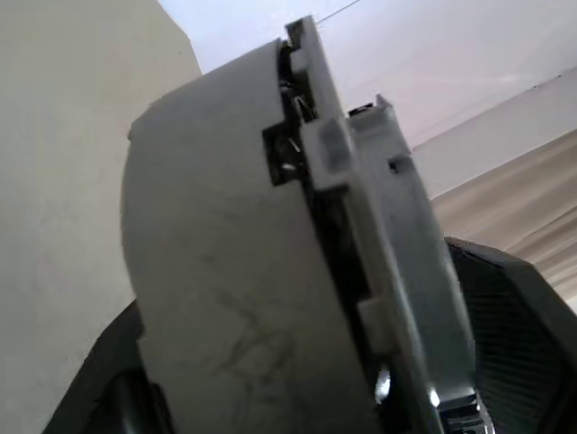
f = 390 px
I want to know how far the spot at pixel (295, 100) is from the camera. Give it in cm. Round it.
7 cm
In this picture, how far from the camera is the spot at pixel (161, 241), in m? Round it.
0.06 m
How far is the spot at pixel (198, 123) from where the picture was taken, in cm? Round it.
7 cm
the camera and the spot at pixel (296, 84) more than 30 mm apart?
yes
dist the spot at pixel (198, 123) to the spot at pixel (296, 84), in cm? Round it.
2 cm
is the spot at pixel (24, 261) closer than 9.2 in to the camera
yes
